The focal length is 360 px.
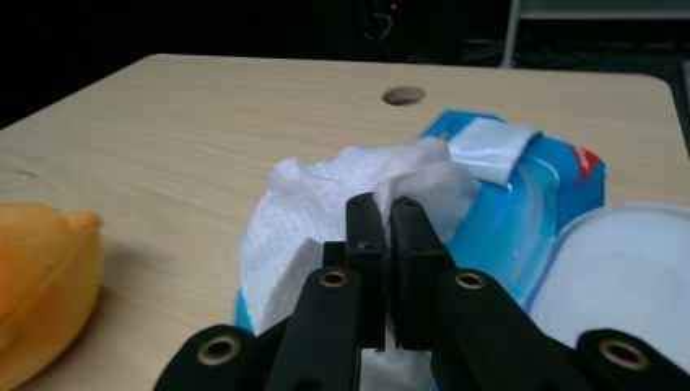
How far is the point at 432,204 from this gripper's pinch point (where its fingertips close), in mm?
33

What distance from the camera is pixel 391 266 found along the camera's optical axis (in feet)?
0.280

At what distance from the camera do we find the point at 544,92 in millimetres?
370

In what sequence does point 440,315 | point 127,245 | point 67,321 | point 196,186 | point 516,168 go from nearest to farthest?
1. point 440,315
2. point 516,168
3. point 67,321
4. point 127,245
5. point 196,186

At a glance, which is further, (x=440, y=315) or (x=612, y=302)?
(x=612, y=302)

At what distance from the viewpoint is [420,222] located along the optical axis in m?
0.087

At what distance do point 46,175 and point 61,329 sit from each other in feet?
0.922

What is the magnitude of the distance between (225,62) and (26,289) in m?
0.487

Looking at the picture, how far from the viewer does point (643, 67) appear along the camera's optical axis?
1.666m

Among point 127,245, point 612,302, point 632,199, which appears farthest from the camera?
point 127,245

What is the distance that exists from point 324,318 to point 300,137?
0.331 m

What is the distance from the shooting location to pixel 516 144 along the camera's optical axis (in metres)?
0.184

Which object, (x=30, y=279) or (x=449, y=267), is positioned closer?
(x=449, y=267)

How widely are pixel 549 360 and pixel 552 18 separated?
2.051m

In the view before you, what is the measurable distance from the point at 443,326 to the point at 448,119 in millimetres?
190

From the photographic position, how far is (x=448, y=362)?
0.068 metres

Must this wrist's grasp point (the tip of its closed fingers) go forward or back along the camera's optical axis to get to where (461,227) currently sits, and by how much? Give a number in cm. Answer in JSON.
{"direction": "forward", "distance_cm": 5.6}

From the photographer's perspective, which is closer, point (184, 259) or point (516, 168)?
point (516, 168)

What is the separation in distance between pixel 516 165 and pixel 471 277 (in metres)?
0.133

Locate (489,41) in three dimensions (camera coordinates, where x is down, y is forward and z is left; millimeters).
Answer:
(-865, 1980, -813)

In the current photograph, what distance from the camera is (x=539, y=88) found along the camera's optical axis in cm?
37.7

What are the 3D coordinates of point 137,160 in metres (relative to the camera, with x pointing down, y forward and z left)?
(-0.039, 0.396, 0.233)

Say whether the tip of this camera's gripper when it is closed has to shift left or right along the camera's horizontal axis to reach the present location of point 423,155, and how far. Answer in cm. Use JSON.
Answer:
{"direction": "right", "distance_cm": 2.0}

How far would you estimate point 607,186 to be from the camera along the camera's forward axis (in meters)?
0.260

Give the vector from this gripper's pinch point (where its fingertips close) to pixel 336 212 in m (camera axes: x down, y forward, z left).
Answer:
(-0.001, 0.005, 0.012)

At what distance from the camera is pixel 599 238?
0.146m

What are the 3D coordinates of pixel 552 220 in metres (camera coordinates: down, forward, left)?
(0.012, 0.163, -0.097)
